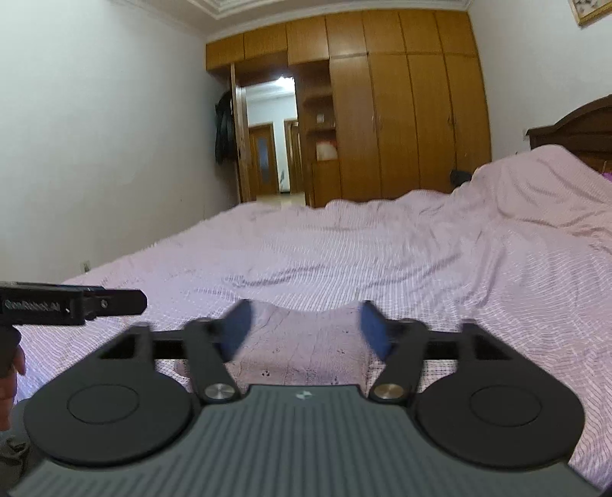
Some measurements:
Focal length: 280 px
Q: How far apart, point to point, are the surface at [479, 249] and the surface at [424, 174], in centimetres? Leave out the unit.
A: 227.4
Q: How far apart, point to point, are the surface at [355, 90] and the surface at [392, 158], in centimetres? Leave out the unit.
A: 81.1
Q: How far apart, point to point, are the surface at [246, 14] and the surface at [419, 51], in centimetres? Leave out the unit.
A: 197.9
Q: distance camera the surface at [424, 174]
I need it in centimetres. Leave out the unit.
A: 270.8
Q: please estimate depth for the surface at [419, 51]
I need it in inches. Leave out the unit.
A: 92.8
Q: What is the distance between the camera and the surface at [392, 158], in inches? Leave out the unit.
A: 108.6
